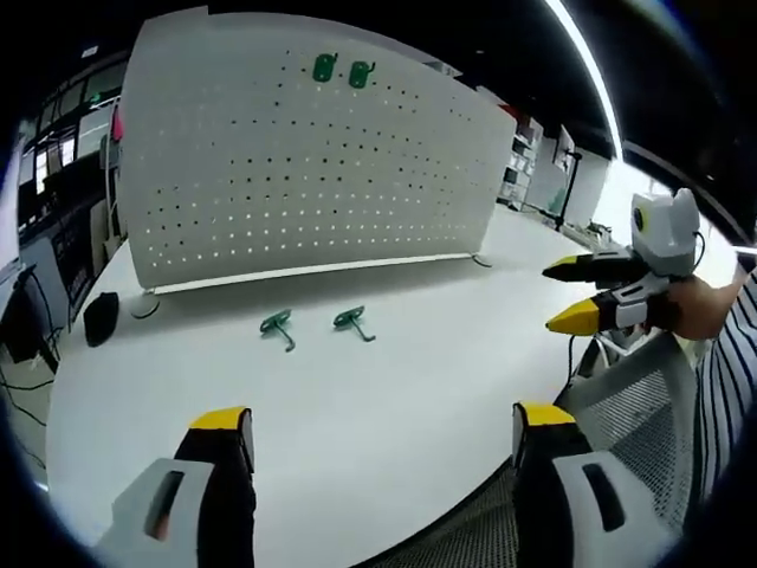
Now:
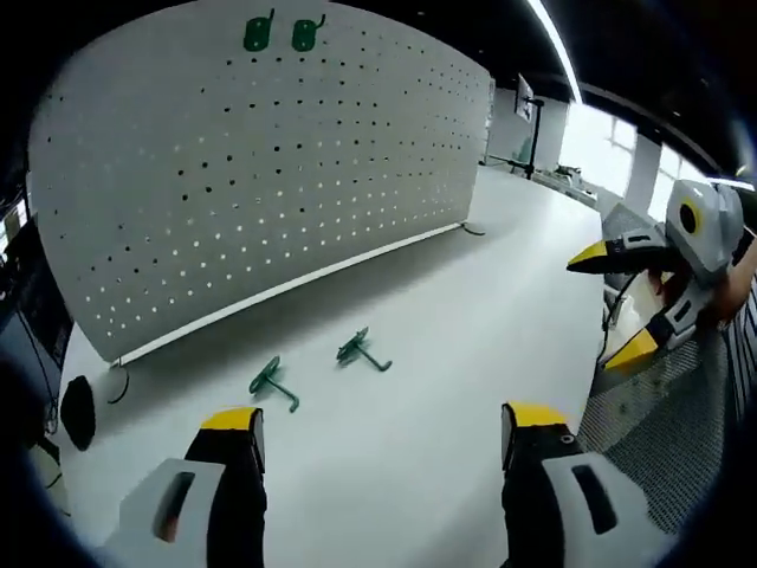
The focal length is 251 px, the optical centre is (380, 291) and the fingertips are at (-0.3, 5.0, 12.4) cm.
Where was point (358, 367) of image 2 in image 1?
[349, 334]
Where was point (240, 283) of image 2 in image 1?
[274, 256]
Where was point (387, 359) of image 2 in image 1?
[373, 334]
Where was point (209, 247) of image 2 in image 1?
[257, 222]
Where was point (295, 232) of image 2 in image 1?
[325, 227]
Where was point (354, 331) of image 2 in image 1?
[351, 307]
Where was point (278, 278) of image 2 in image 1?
[304, 261]
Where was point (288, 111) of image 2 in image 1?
[336, 133]
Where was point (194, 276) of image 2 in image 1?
[240, 240]
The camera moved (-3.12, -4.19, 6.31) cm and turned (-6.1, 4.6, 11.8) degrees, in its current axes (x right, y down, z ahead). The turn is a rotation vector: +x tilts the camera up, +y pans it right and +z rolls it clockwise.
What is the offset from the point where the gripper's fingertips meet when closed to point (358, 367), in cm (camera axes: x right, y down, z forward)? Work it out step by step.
In image 1: (349, 334)
Lens distortion: small
Without the rotation = (349, 334) rotated by (6.1, -4.6, -11.8) degrees = (336, 315)
Disparity in y = 315 - 367 = -52 px
Pixels from centre = 315 - 291 = 24 px
Depth = (focal length * move down - pixels from centre * move ahead) / disparity = (251 * (-4.19) - 24 * 6.31) / (-52) = (-1051.69 - 151.44) / (-52) = -1203.13 / (-52) = 23.1 cm
Right of the camera: about -2.1 cm
Down from the camera: about 7.2 cm
Offset = (right, down, depth) - fingertips = (-2.1, 7.2, 23.1) - (-0.3, 5.0, 12.4) = (-1.8, 2.2, 10.7) cm
Would the fingertips close on that exact spot? no
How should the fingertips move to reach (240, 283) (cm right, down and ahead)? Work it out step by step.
In image 1: (274, 256)
Lens distortion: large, but it mostly cancels out here
Without the rotation = (274, 256) rotated by (6.1, -4.6, -11.8) degrees = (239, 253)
Disparity in y = 253 - 283 = -30 px
Pixels from centre = 253 - 291 = -38 px
Depth = (focal length * move down - pixels from centre * move ahead) / disparity = (251 * (-4.19) - (-38) * 6.31) / (-30) = (-1051.69 - (-239.78)) / (-30) = -811.91 / (-30) = 27.1 cm
Right of the camera: about -17.0 cm
Down from the camera: about -1.0 cm
Offset = (right, down, depth) - fingertips = (-17.0, -1.0, 27.1) - (-0.3, 5.0, 12.4) = (-16.7, -6.0, 14.7) cm
Would the fingertips close on that exact spot? no
